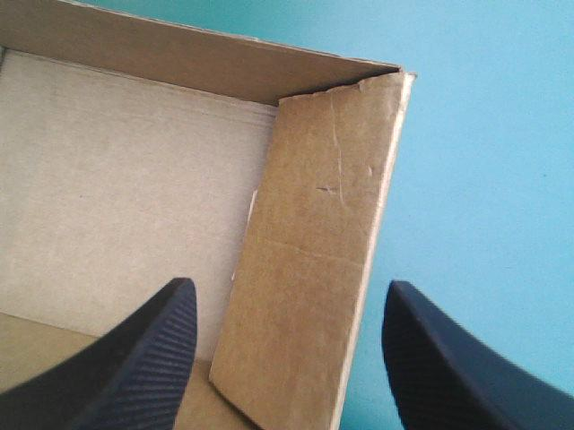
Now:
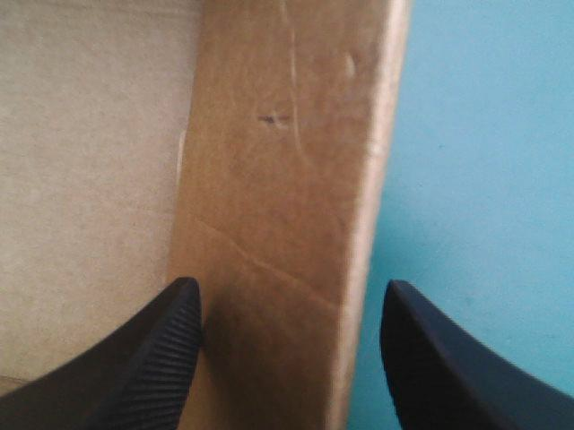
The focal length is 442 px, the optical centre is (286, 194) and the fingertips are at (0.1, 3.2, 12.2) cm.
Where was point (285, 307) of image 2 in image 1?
[334, 271]
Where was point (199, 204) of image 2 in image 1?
[269, 231]
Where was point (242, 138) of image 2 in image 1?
[305, 197]
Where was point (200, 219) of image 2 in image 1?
[270, 239]
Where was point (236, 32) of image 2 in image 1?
[302, 143]
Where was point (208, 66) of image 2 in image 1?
[280, 157]
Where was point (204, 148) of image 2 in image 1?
[274, 200]
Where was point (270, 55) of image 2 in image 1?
[325, 158]
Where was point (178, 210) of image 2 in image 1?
[250, 235]
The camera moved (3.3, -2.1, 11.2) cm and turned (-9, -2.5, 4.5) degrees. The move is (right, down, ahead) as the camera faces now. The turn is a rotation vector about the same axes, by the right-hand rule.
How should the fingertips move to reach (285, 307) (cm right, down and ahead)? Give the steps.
Same point in image 1: (334, 271)
Lens distortion: small
Corrected for the turn = (334, 271) rotated by (9, 2.5, -4.5) degrees = (356, 196)
Parallax in y = 196 - 307 = -111 px
Pixels from centre = 196 - 194 = 2 px
Depth = (focal length * move down - pixels from centre * move ahead) / parallax = (442 * (-2.1) - 2 * 11.2) / (-111) = (-928.2 - 22.4) / (-111) = -950.6 / (-111) = 8.6 cm
Right of the camera = (x - centre x) * depth / focal length = (285 - 286) * 8.6 / 442 = 0.0 cm
Down from the camera = (y - centre y) * depth / focal length = (307 - 194) * 8.6 / 442 = 2.2 cm
Offset = (right, down, depth) - fingertips = (0.0, 2.2, 8.6) - (0.1, 3.2, 12.2) = (-0.1, -1.0, -3.6) cm
Would closing now pinch that exact spot? no
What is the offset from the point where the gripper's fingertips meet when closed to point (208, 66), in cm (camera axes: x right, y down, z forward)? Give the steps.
Same point in image 1: (280, 157)
Lens distortion: small
Corrected for the turn = (280, 157) rotated by (9, 2.5, -4.5) degrees = (294, 85)
Parallax in x = 294 - 208 = 86 px
Pixels from centre = 294 - 286 = 8 px
Depth = (focal length * move right - pixels from centre * move ahead) / parallax = (442 * 3.3 - 8 * 11.2) / 86 = (1458.6 - 89.6) / 86 = 1369 / 86 = 15.9 cm
Right of the camera = (x - centre x) * depth / focal length = (208 - 286) * 15.9 / 442 = -2.8 cm
Down from the camera = (y - centre y) * depth / focal length = (66 - 194) * 15.9 / 442 = -4.6 cm
Offset = (right, down, depth) - fingertips = (-2.8, -4.6, 15.9) - (0.1, 3.2, 12.2) = (-2.9, -7.8, 3.7) cm
Would closing now pinch that exact spot? no
